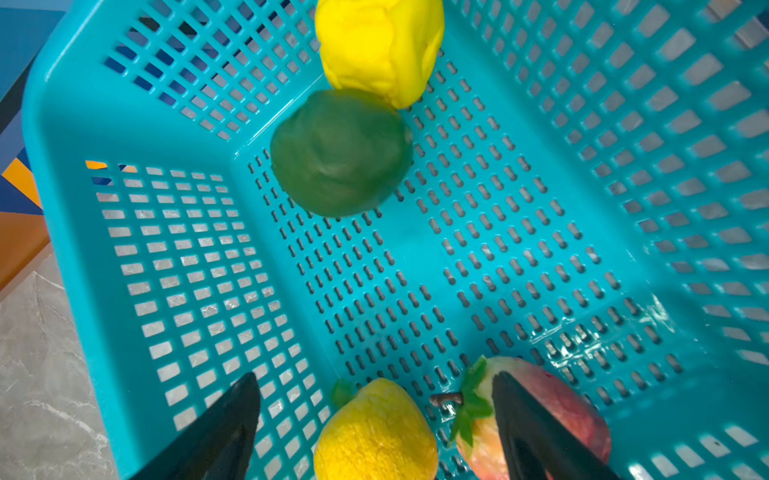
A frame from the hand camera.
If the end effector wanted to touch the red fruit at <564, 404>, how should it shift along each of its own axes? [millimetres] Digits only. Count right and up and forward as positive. +83, -28, +14
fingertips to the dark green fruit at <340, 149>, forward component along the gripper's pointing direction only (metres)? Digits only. 0.065
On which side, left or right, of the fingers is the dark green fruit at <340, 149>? left
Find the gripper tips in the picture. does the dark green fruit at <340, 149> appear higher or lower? higher
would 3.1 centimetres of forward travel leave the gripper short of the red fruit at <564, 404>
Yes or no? no
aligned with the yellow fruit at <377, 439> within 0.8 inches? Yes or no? no
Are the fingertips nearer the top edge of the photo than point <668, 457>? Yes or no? yes
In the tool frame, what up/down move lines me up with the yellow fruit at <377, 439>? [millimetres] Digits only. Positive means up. -48
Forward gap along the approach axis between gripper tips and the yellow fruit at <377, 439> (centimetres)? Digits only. 1.0
